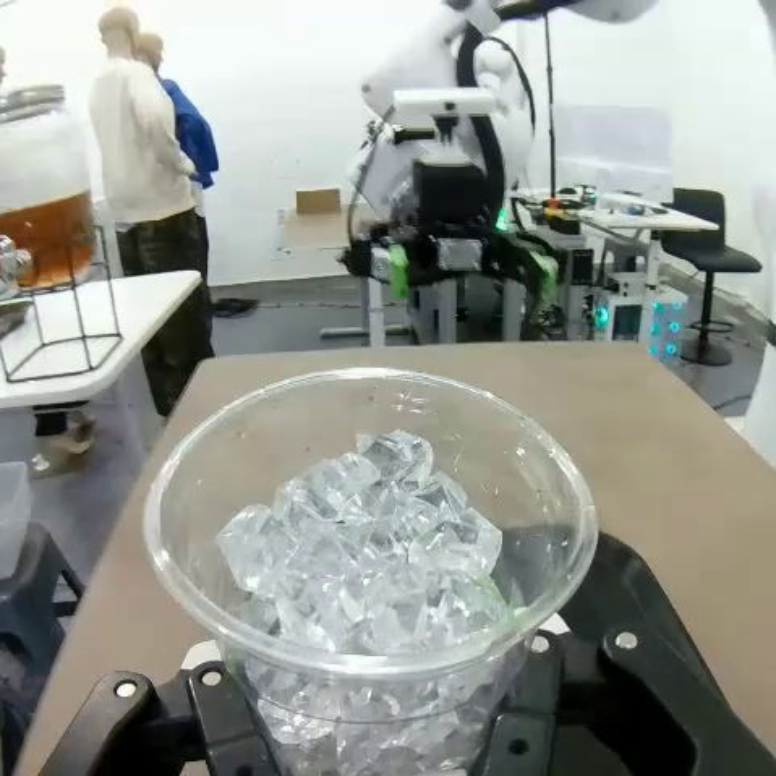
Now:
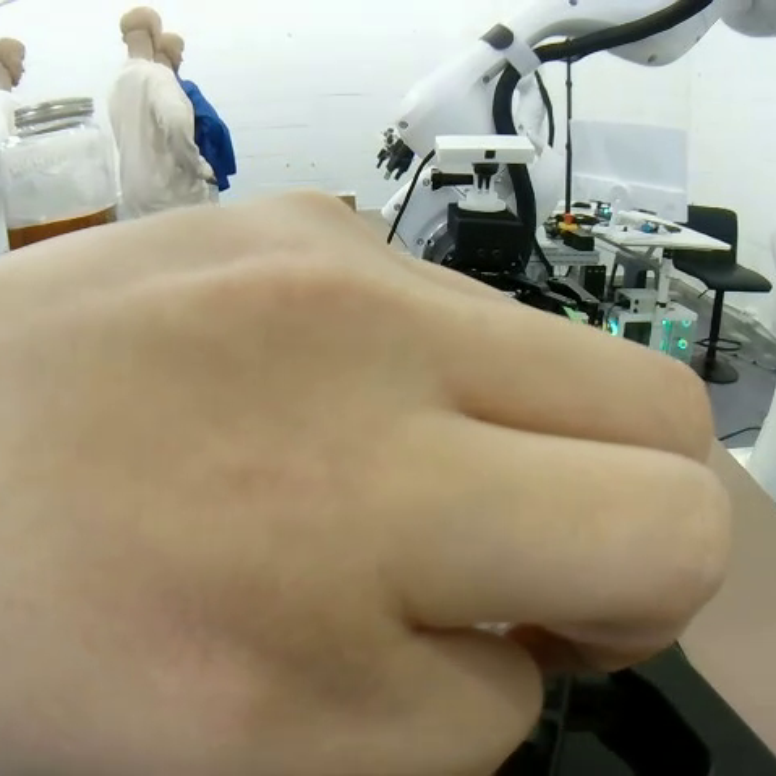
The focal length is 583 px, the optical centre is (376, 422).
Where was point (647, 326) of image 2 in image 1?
[637, 309]
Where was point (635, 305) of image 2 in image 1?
[625, 288]
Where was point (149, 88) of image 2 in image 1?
[129, 85]
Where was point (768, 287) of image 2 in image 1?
[758, 267]
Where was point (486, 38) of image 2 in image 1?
[447, 1]
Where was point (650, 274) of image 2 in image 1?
[640, 260]
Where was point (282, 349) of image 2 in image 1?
moved
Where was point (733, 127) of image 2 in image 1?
[717, 109]
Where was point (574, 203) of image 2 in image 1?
[559, 189]
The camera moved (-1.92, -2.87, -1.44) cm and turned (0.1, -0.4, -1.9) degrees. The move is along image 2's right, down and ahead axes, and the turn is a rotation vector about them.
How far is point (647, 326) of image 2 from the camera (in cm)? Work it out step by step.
In image 1: (637, 309)
Lens distortion: too large to triangulate
Estimated depth ~ 233.3 cm
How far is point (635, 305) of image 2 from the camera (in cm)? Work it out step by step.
In image 1: (625, 288)
Lens distortion: too large to triangulate
Estimated depth ~ 231.2 cm
